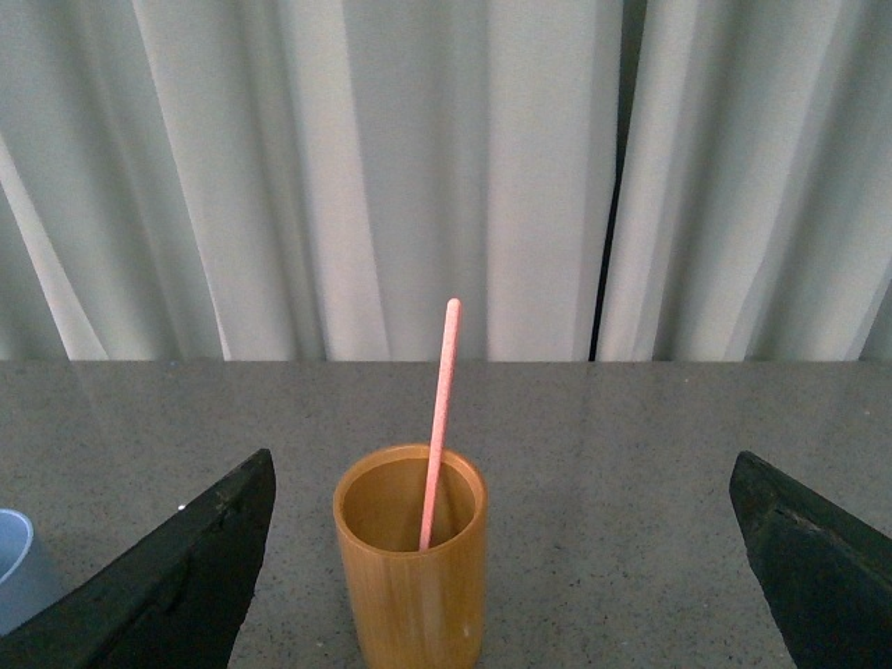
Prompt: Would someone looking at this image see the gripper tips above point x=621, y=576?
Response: Yes.

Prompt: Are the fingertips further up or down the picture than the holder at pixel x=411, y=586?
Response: Up.

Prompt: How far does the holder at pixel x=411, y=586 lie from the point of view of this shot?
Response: About 27cm.

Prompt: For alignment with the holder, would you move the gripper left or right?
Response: Left.

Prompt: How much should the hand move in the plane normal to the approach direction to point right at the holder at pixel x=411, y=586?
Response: 3cm to the left; 17cm down.

